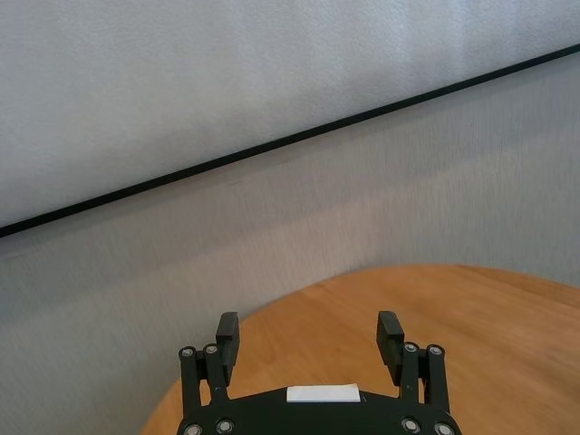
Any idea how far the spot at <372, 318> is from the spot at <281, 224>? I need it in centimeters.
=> 18.7 cm
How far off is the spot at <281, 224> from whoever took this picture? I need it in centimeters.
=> 54.0 cm
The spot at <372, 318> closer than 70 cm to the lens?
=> yep
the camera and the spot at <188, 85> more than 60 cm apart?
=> nope
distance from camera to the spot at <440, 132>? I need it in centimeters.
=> 56.2 cm
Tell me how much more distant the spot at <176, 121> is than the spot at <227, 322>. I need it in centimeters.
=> 26.9 cm
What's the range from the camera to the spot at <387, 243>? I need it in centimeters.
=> 60.5 cm
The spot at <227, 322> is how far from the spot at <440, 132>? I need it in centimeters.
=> 51.7 cm
